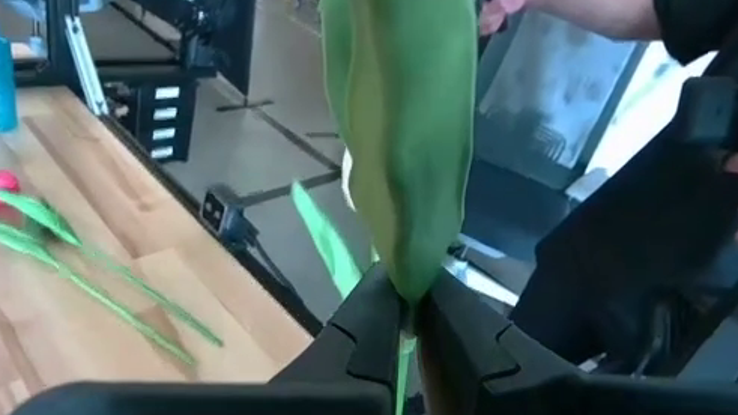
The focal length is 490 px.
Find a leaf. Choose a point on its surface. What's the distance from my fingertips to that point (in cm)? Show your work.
Where the fingertips would meet: at (407, 289), depth ≈ 11.0 cm
Leaf: at (36, 209), depth ≈ 50.3 cm
Ahead = object depth − fingertip depth = 50.3 − 11.0 = 39.3 cm
Right of the fingertips ≈ -34.9 cm
Down from the fingertips ≈ -1.3 cm
Total distance = √(ahead² + right² + down²) = √(39.3² + (-34.9)² + (-1.3)²) = 52.6 cm
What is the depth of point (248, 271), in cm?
54.9
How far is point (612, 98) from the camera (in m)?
1.640
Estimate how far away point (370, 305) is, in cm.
8.1
